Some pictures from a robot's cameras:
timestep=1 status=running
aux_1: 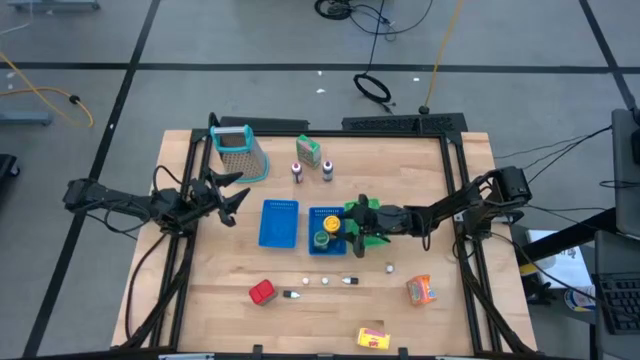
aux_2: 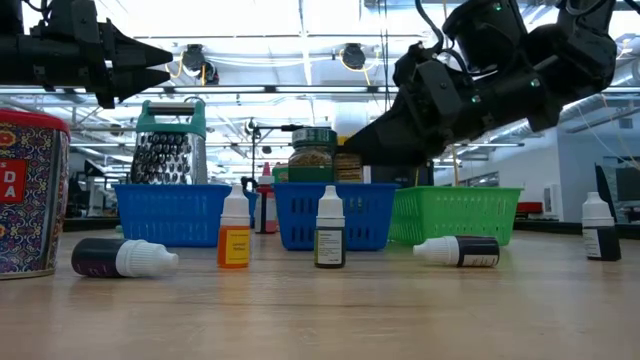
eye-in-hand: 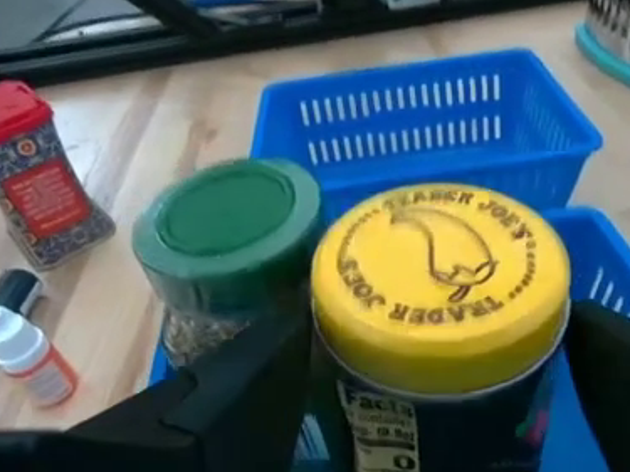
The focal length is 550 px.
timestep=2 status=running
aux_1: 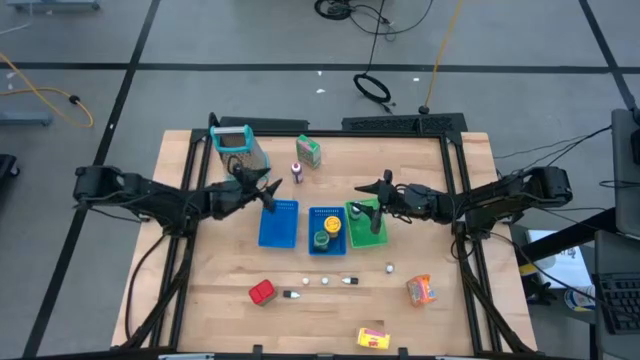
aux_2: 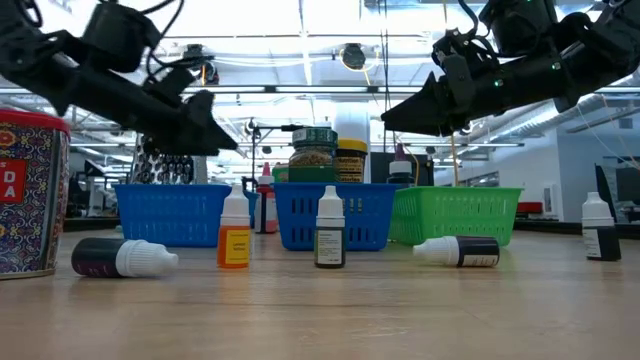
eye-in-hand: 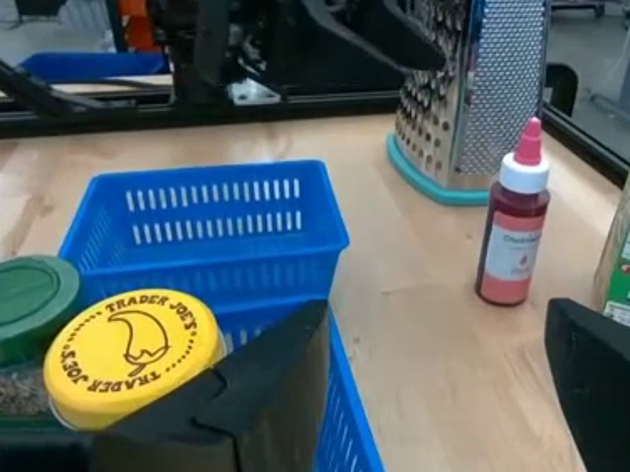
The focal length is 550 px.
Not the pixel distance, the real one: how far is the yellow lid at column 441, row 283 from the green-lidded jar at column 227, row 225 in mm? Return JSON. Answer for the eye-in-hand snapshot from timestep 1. {"estimate_mm": 53}
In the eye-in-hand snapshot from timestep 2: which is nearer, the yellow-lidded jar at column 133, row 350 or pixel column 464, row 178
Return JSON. {"estimate": "yellow-lidded jar at column 133, row 350"}
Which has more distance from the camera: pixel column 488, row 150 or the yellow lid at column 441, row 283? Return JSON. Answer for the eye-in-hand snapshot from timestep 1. {"estimate": "pixel column 488, row 150"}
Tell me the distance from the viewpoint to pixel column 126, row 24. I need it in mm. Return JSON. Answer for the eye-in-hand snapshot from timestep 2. {"estimate_mm": 2545}
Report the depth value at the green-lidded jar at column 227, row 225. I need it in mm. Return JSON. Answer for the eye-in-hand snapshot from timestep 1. {"estimate_mm": 126}
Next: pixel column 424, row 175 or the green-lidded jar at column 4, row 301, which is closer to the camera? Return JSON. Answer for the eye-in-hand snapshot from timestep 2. {"estimate": "green-lidded jar at column 4, row 301"}
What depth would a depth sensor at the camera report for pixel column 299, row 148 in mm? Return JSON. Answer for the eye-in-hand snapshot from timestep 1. {"estimate_mm": 324}
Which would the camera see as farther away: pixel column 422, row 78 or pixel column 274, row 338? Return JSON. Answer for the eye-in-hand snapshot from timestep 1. {"estimate": "pixel column 422, row 78"}
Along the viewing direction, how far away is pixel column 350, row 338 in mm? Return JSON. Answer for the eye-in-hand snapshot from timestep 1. {"estimate_mm": 94}
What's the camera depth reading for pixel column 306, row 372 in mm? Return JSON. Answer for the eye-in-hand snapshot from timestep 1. {"estimate_mm": 101}
